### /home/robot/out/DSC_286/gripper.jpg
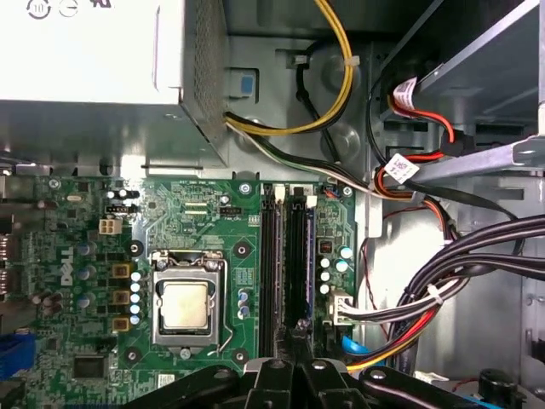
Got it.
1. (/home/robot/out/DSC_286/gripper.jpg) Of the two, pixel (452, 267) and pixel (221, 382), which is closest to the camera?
Should be pixel (221, 382).
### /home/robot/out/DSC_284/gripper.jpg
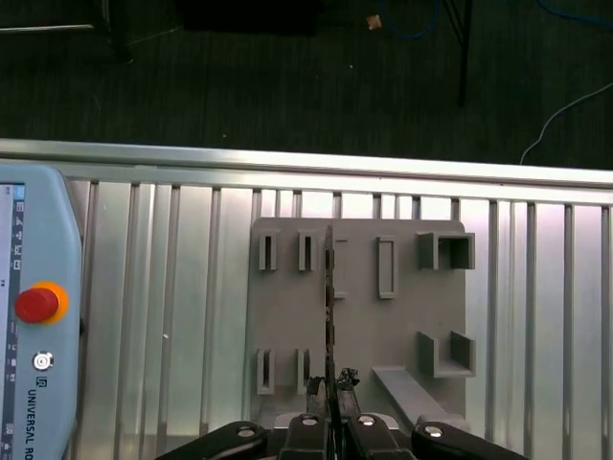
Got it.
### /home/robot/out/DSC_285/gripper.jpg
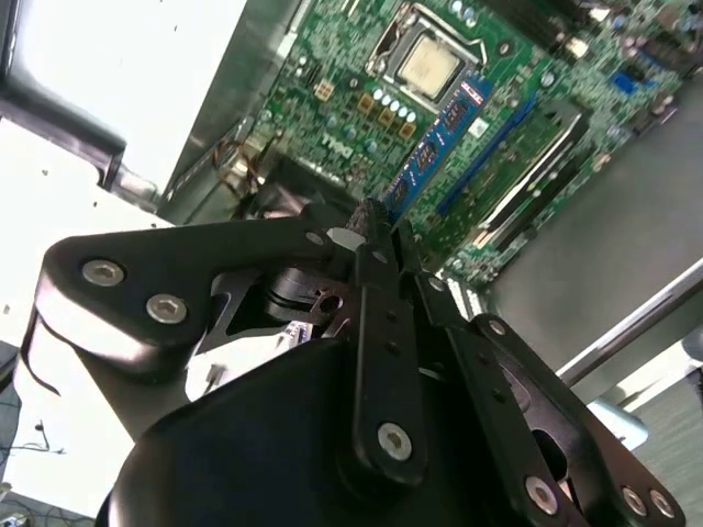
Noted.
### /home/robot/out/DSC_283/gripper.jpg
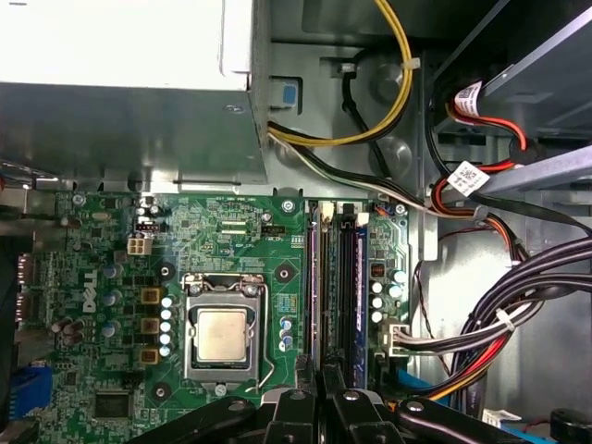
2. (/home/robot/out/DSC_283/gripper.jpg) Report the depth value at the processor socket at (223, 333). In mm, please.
About 226 mm.
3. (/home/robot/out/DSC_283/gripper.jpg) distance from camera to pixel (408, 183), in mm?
About 252 mm from the camera.
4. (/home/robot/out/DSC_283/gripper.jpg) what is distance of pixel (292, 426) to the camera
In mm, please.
I'd say 86 mm.
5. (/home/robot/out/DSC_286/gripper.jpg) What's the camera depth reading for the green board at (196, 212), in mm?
Its depth is about 238 mm.
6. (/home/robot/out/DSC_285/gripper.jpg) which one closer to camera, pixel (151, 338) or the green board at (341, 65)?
It's pixel (151, 338).
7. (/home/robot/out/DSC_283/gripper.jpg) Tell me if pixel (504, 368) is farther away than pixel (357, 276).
yes
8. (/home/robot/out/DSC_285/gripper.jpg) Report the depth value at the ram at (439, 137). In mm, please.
Somewhere near 150 mm.
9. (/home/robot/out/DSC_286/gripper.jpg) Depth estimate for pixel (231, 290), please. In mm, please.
239 mm.
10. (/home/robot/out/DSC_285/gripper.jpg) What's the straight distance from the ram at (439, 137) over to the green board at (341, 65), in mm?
The distance is about 189 mm.
